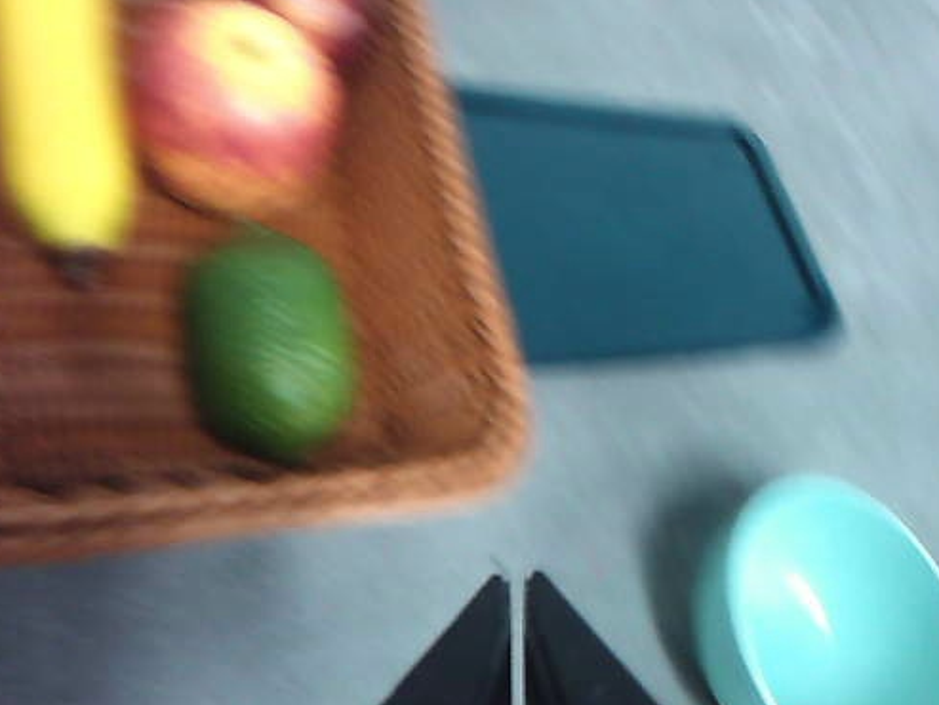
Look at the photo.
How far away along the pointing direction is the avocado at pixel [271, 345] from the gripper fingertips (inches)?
6.1 inches
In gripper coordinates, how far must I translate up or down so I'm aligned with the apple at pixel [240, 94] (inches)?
up by 2.5 inches
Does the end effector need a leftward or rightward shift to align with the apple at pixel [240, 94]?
left
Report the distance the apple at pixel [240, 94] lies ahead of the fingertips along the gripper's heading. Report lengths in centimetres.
20.7 centimetres
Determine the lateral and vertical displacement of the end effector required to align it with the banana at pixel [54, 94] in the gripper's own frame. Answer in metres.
left by 0.155 metres and up by 0.063 metres
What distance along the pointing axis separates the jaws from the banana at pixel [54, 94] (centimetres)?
19.9 centimetres
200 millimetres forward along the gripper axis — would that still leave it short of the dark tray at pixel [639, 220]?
yes
